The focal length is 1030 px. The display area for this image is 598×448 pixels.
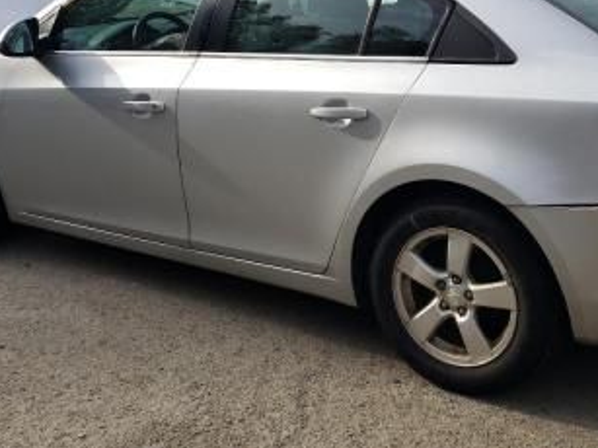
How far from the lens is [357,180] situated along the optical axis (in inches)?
139

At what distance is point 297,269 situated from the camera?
3.87 metres

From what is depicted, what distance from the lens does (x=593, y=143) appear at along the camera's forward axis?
9.83 feet

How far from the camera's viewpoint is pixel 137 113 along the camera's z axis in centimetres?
421

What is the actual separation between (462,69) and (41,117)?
84.4 inches

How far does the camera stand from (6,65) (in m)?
4.83

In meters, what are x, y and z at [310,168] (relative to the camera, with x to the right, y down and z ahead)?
(0.04, -0.20, 3.68)

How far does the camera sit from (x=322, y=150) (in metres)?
3.62

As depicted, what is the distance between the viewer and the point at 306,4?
3.81 metres

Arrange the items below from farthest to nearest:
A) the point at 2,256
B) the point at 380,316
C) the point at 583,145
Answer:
the point at 2,256
the point at 380,316
the point at 583,145

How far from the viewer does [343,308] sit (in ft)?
14.4

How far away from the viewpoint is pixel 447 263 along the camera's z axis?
133 inches

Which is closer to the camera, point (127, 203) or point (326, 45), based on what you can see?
point (326, 45)

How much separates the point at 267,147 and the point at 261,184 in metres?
0.15

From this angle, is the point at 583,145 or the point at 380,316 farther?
the point at 380,316

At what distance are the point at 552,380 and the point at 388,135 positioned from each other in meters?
1.05

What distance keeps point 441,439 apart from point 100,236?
2.00 meters

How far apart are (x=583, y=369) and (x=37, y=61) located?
2.73m

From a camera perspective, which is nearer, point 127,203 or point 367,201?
point 367,201

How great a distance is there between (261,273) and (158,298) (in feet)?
2.39

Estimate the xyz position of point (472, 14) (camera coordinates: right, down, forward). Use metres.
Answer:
(0.57, -0.69, 3.33)

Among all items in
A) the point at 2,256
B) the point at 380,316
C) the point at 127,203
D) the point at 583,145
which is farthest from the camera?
the point at 2,256

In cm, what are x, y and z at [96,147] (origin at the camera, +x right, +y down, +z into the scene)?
(-86, -33, 442)
